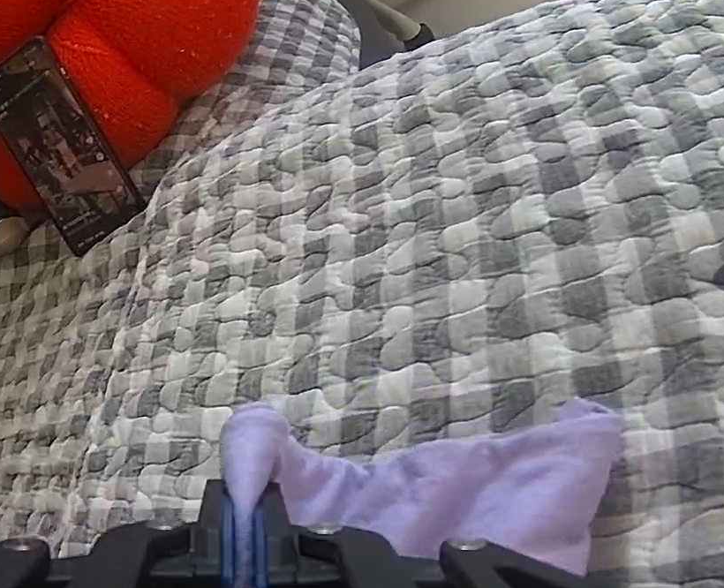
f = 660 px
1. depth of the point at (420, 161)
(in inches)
12.6 inches from the camera.
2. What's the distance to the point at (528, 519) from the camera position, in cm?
The point at (528, 519) sits about 15.5 centimetres away.
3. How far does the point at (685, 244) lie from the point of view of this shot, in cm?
The point at (685, 244) sits about 21.8 centimetres away.
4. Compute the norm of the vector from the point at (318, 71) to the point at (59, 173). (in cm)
Just about 25.1 centimetres.
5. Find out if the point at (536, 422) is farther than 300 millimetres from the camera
No
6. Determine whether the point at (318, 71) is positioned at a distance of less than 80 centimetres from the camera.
Yes
